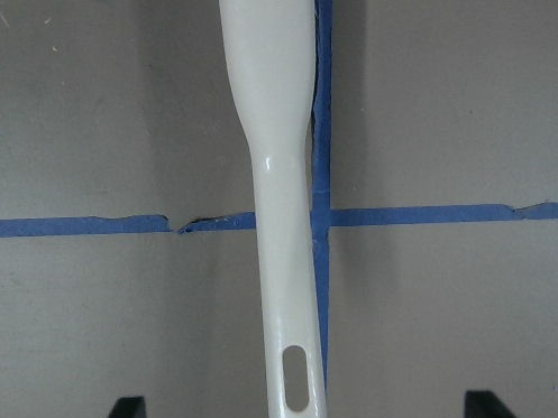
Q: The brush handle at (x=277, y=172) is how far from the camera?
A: 21.5 cm
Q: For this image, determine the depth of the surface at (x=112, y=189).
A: 27.4 cm
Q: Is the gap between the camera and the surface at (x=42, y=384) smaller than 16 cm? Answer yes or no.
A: No
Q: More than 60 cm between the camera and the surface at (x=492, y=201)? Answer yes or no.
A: No
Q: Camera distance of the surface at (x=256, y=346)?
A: 30.5 cm
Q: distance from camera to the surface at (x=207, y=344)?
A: 30.2 cm
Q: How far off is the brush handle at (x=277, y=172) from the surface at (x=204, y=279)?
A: 10.3 cm
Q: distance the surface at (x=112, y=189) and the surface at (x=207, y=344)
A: 10.5 cm
